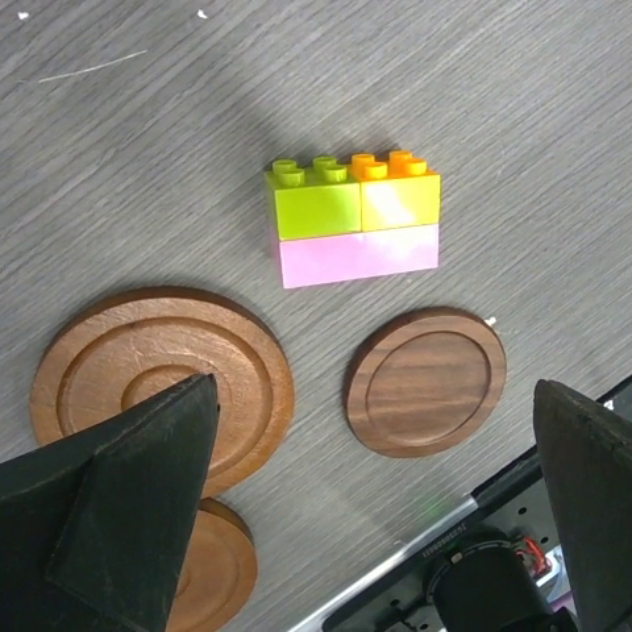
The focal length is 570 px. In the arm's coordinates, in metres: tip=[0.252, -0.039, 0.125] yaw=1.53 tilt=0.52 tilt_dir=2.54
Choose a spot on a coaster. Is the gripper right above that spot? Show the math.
Coaster: at (427, 371)
Spot straight below the gripper: (313, 279)
Error right in the picture ≈ 0.062 m
Error up in the picture ≈ -0.068 m
Picture right, in the arm's axes = (cos(yaw), sin(yaw)) = (cos(1.53), sin(1.53)) = (0.041, 0.999)
Picture up, in the arm's axes = (-sin(yaw), cos(yaw)) = (-0.999, 0.041)
Move = error right × picture right + error up × picture up = 0.062 × (0.041, 0.999) + (-0.068) × (-0.999, 0.041) = (0.070, 0.059) m
New position = tip + move = (0.252, -0.039) + (0.070, 0.059) = (0.322, 0.020) m
Length of the move = √(0.070² + 0.059²) = 0.092 m
Lined up (within 0.02 m)? 0.092 ≥ 0.02, so no
